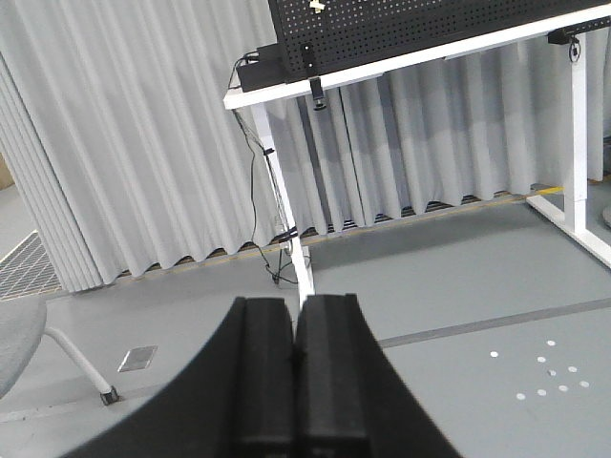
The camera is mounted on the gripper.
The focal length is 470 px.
distance from camera to point [306, 142]? No need to be exact. Tell me briefly.

The camera is separated from point [306, 142] by 2.1 metres.

What depth would a depth sensor at the camera report for point [305, 230]? No need to be exact. Tell me briefly.

The range from the camera to point [305, 230] is 2.3 metres.

How much distance separates the camera from point [105, 319]? No need to be exact. Tell me briefly.

The range from the camera to point [105, 319] is 2.0 metres.

What depth does the camera see the chair leg at [82, 363] at? No need to be exact. Tell me briefly.

The distance from the camera to the chair leg at [82, 363] is 1.4 metres.

How far away from the viewer does point [197, 289] sit? No need to be exact. Tell me briefly.

From the viewpoint of this photo, point [197, 289] is 2.1 metres away.

Give the range difference of point [32, 263] relative to point [67, 222]. No need to be exact. Tell me briefly.

The extra depth of point [32, 263] over point [67, 222] is 0.6 metres.

